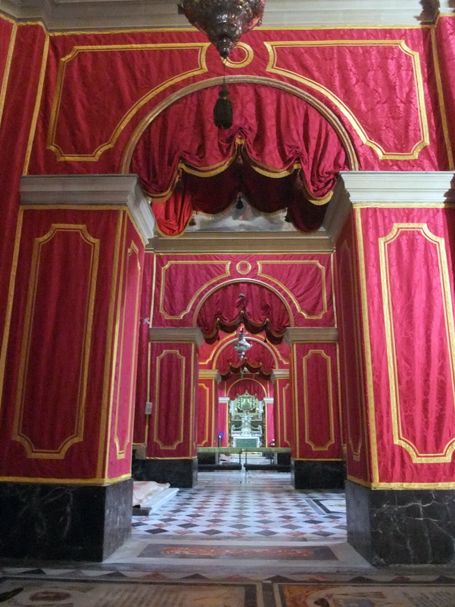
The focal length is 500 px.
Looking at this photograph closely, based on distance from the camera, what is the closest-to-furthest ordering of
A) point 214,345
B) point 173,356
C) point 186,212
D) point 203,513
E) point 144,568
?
1. point 144,568
2. point 186,212
3. point 203,513
4. point 173,356
5. point 214,345

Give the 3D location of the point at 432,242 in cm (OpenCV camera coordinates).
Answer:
(173, -51, 415)

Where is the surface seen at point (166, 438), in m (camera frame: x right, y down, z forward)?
(-1.09, 2.43, 8.96)

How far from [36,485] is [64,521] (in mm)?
351

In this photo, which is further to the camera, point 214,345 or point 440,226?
point 214,345

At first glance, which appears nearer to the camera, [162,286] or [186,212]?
[186,212]

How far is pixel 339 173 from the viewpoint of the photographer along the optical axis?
4.30 meters

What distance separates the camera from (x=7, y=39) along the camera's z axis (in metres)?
4.58

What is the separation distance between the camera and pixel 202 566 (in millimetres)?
3563

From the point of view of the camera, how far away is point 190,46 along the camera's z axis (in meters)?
4.77

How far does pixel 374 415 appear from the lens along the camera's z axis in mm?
3816

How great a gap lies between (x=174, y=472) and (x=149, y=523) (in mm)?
3472

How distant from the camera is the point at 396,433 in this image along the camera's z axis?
12.4 ft

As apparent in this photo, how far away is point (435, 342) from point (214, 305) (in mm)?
6312

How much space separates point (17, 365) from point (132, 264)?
53.4 inches

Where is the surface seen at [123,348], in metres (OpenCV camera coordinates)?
(-0.91, 0.40, 4.36)

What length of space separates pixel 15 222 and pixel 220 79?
2.27m

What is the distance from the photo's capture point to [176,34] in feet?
15.8

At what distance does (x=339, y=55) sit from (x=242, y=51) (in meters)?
0.93

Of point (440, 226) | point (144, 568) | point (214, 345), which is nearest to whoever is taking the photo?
point (144, 568)

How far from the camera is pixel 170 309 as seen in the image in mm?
9473

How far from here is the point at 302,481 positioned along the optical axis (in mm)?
8775

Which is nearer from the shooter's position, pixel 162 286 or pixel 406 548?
pixel 406 548
